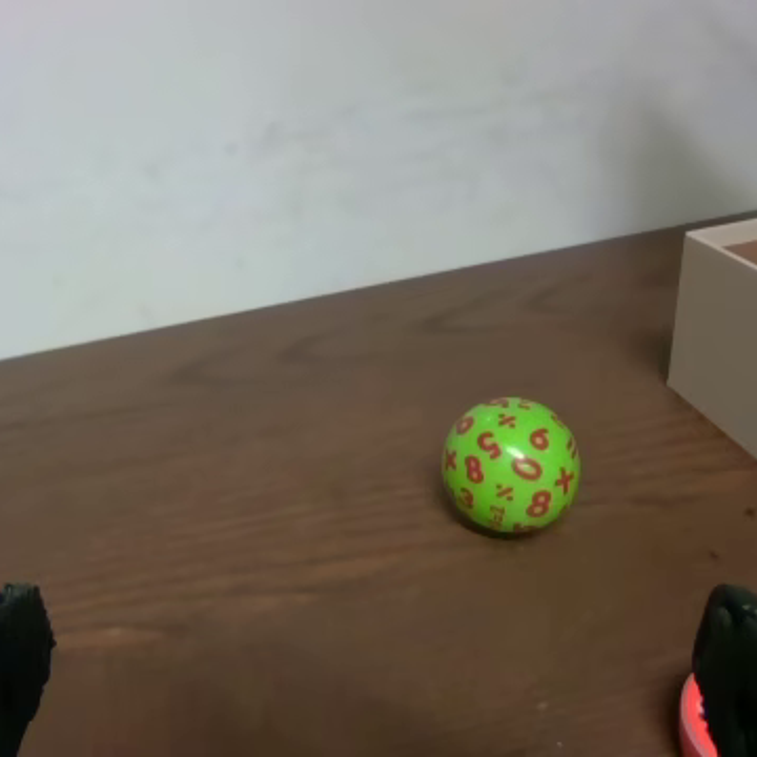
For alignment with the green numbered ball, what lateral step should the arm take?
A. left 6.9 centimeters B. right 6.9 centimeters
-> B.
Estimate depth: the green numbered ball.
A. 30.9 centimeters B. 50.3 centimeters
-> A.
